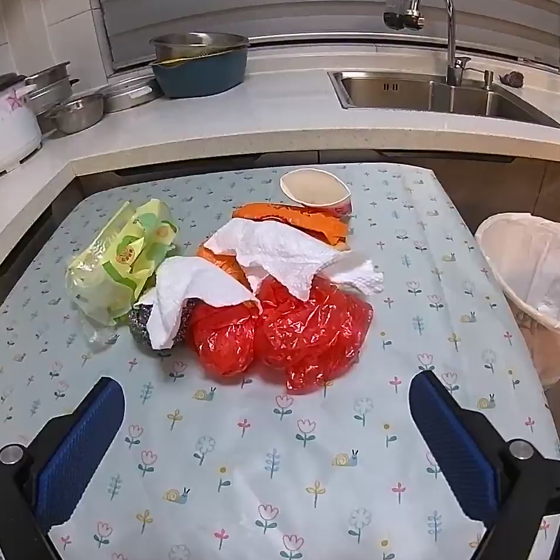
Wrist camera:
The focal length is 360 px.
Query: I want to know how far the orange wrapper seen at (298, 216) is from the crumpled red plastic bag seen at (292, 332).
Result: roughly 176 millimeters
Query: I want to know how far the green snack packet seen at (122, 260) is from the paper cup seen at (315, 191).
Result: roughly 237 millimeters
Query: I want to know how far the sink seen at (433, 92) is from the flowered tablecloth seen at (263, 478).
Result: roughly 1112 millimeters
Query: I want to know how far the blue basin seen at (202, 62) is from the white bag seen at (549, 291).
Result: roughly 911 millimeters
